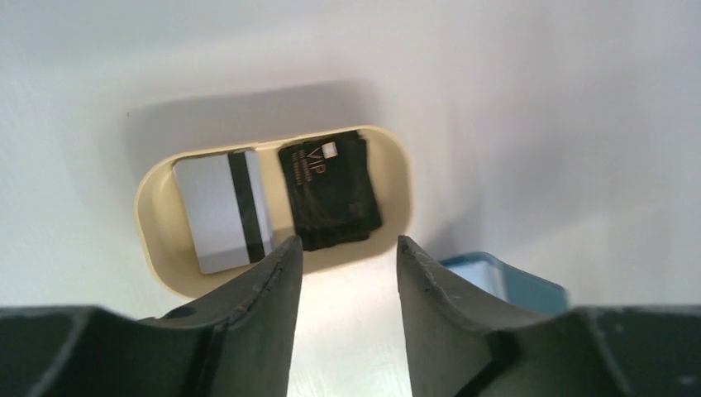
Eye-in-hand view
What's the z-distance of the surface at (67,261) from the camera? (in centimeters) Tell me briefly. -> Approximately 24.6 centimeters.
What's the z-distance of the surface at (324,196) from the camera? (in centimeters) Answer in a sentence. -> I'd estimate 28.6 centimeters.
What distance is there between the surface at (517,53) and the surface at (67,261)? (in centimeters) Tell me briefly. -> ~40.3 centimeters
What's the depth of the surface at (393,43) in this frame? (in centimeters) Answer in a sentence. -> It's about 28.7 centimeters away.
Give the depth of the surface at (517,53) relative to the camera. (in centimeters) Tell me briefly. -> Looks like 32.7 centimeters.
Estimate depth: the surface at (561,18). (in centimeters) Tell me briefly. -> Approximately 33.5 centimeters.
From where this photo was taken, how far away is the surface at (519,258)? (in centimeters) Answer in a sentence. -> I'd say 37.9 centimeters.
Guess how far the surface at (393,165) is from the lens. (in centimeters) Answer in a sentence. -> Its depth is about 28.6 centimeters.
